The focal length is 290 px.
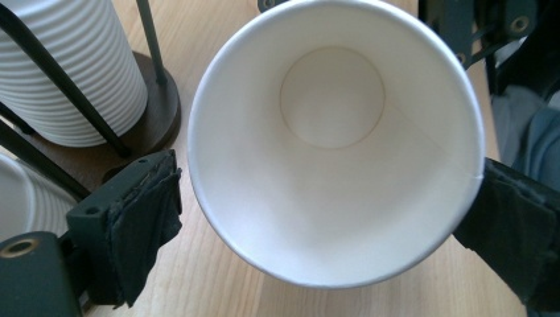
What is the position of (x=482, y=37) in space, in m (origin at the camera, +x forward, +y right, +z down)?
(0.113, 0.081, -0.048)

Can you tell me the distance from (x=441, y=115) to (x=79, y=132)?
0.624ft

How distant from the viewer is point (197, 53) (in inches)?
9.89

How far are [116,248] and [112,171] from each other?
0.467 feet

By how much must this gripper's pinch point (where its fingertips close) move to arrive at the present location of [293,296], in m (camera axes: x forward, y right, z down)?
(0.061, -0.001, 0.078)

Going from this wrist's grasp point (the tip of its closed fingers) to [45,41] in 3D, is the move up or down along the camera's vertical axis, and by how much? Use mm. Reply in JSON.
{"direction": "up", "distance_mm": 56}

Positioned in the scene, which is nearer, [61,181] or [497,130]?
[61,181]

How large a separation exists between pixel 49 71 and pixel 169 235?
9.1cm

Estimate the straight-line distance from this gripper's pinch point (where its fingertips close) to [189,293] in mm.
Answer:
111

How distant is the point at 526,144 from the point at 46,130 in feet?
1.205

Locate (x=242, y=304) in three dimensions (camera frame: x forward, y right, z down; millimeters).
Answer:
(168, -21, 86)

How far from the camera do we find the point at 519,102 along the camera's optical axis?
285mm

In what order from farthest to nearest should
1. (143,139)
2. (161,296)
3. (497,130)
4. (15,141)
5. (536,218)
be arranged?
(497,130)
(143,139)
(161,296)
(15,141)
(536,218)

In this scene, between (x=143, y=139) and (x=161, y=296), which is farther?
(x=143, y=139)

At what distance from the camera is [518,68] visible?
1.140 feet

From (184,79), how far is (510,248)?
0.762 ft

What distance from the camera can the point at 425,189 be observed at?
7.9 centimetres

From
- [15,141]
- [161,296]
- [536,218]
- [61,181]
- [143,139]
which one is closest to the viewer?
[536,218]

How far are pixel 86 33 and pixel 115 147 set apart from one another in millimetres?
66

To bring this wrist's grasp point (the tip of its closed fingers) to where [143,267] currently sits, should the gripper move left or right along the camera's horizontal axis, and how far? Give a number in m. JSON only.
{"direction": "left", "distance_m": 0.045}

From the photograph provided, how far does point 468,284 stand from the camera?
7.53 inches

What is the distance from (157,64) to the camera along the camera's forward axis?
0.659 ft

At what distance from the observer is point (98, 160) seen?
0.183m

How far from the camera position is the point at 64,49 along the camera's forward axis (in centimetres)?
12.9

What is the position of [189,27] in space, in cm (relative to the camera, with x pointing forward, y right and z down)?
(26.5, -8.3, -12.2)

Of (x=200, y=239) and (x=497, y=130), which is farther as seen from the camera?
(x=497, y=130)

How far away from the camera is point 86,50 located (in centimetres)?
13.8
